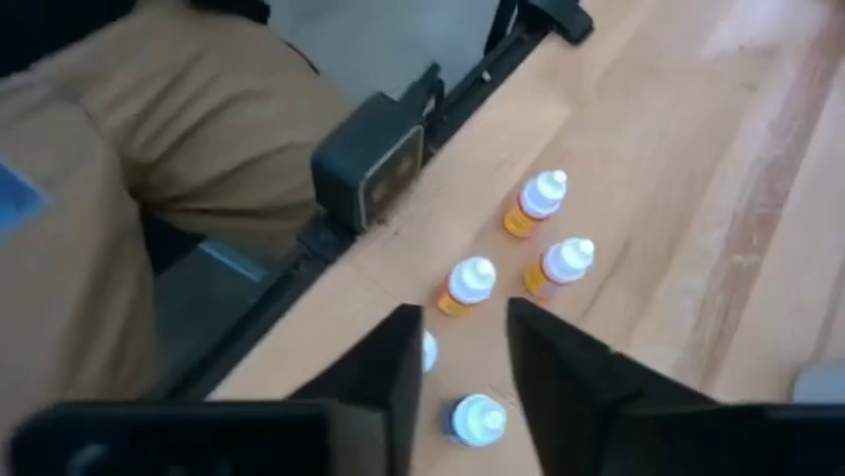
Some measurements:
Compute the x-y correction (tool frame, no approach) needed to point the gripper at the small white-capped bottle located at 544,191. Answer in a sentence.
The move is 42 mm right and 10 mm up.
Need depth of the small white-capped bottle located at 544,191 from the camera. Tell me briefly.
Somewhere near 188 mm.
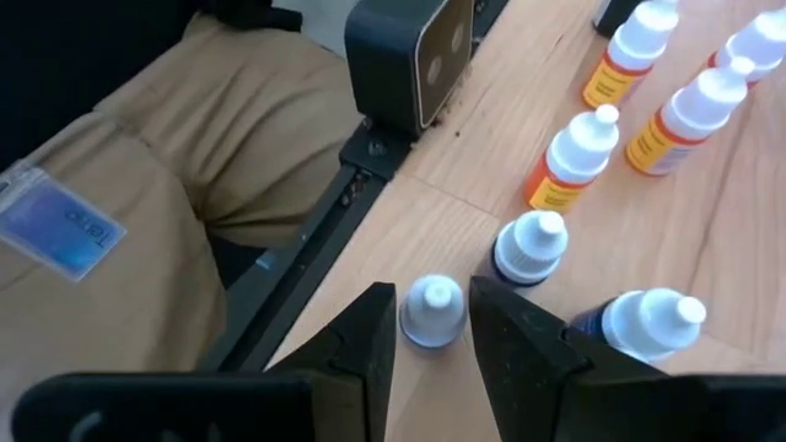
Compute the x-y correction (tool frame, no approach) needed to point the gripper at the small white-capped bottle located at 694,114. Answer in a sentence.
The move is 85 mm right and 44 mm up.
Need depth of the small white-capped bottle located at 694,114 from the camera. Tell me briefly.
Somewhere near 126 mm.
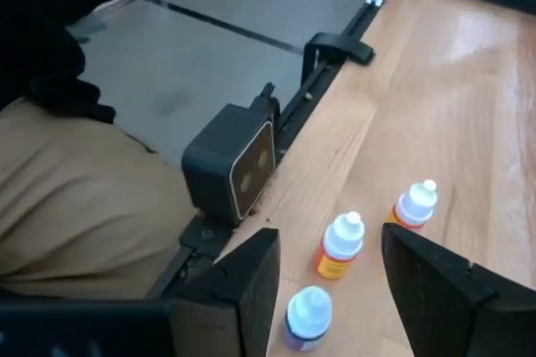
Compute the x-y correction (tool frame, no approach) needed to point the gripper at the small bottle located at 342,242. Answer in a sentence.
The move is 8 mm right and 19 mm down.
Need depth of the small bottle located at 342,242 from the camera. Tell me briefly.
Somewhere near 141 mm.
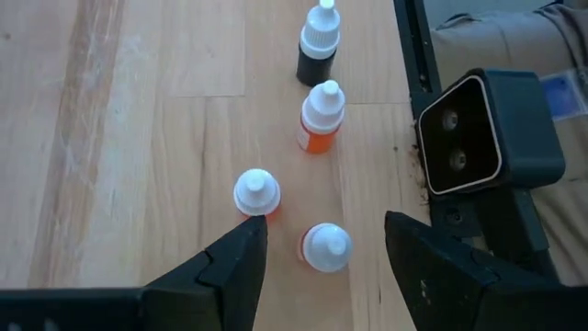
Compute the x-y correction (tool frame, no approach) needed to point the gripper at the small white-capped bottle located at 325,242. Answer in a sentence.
The move is 0 mm right and 5 mm down.
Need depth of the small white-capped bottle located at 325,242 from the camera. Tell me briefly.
Somewhere near 104 mm.
